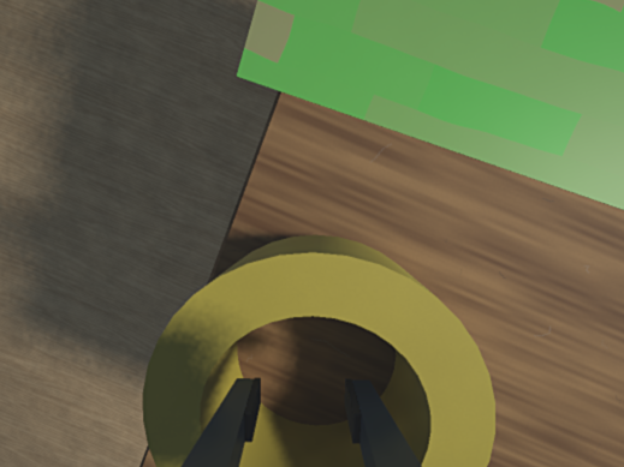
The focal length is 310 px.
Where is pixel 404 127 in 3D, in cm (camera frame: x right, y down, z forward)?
(3.8, -4.3, 13.5)

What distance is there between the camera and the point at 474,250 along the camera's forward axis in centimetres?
14.0

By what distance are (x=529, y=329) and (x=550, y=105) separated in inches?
3.76

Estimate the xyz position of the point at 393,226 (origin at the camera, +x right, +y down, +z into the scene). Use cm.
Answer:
(3.6, -0.3, 14.0)

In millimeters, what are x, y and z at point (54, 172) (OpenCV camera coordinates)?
(-697, -163, 831)

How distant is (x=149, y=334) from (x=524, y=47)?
39.26 inches

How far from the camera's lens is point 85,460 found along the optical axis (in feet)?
3.033

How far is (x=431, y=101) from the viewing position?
0.134 metres

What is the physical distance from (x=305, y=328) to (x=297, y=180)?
69 millimetres

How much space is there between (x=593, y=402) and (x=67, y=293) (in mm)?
1108

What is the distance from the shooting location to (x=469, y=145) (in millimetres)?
135

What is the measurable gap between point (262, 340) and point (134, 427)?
3.527 ft

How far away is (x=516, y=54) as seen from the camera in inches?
5.16

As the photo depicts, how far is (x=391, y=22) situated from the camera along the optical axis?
0.430 ft

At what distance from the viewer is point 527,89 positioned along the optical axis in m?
0.132

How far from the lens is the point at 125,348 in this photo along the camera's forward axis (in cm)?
88.0

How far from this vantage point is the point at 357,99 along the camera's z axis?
0.134 meters
